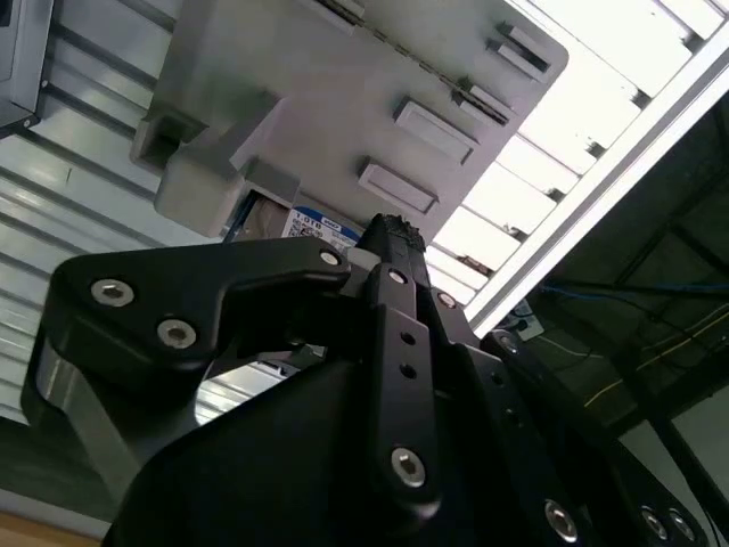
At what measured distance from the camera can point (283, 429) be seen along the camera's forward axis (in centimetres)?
7.0

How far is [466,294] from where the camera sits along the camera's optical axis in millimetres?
383

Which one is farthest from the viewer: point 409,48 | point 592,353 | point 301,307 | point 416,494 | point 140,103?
point 592,353

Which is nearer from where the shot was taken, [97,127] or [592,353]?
[97,127]

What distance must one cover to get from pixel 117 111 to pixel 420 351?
305 mm

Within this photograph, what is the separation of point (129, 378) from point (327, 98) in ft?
0.847

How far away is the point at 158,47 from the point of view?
28.3cm

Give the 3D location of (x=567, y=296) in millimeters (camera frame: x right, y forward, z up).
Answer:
(609, 1334, -75)

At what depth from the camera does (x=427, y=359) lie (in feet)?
0.297

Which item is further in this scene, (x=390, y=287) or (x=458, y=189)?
(x=458, y=189)

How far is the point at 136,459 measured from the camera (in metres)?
0.060

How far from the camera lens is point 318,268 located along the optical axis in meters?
0.106

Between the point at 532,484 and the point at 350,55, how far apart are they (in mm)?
267

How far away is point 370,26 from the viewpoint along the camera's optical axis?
0.875 feet

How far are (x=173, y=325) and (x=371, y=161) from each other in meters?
0.253

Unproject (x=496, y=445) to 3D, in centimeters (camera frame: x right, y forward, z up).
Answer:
(2.3, 7.7, -3.0)

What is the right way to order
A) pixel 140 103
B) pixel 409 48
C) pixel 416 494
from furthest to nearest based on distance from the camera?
pixel 140 103 → pixel 409 48 → pixel 416 494

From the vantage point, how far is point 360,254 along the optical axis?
13.3 cm

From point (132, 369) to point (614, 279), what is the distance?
1.462 m

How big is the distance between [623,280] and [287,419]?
1458 millimetres

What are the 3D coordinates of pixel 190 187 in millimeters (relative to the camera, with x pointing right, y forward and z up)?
(-68, 179, 33)

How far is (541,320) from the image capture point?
54.61 inches

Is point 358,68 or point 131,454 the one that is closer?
point 131,454
